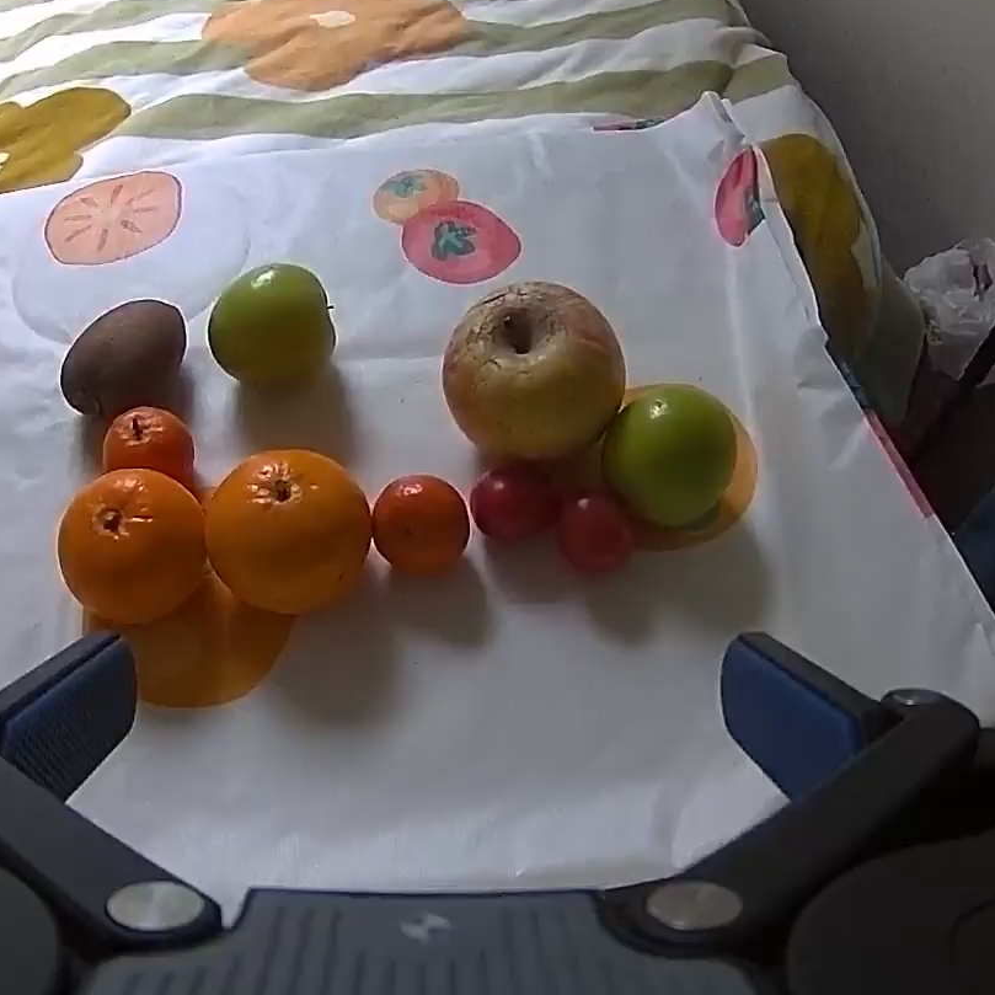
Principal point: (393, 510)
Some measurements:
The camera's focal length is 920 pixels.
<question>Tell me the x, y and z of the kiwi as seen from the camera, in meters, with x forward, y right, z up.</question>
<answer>(0.379, -0.126, 0.025)</answer>
